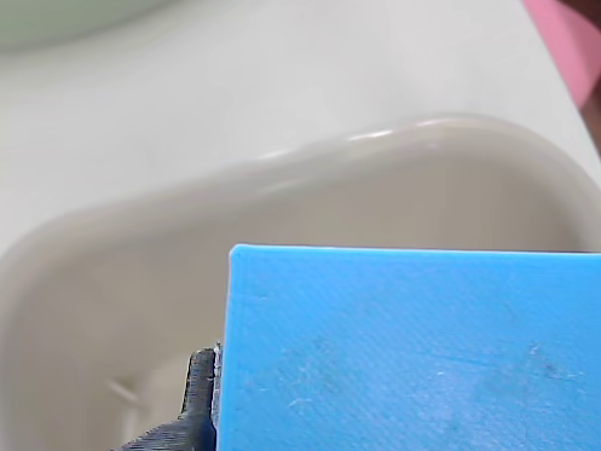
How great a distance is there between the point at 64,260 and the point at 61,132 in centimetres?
10.7

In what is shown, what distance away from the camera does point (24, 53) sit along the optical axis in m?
0.362

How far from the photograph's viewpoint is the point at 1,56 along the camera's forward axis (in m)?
0.362

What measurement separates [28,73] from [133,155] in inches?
2.80

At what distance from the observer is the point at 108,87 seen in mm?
354

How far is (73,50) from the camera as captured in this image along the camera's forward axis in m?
0.362

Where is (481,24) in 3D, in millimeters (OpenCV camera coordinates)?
(82, -92, 363)

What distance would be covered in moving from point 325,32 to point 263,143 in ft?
0.202

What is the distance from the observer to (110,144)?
34.4 cm

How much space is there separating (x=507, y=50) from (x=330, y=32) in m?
0.080

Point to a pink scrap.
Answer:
[570, 47]

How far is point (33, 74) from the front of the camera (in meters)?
0.358

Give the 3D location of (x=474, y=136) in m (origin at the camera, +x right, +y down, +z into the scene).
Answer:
(0.059, -0.031, 0.278)

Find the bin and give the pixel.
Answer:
[30,308]

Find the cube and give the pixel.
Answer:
(419, 385)

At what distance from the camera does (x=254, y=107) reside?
13.72 inches

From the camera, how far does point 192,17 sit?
36.7 cm
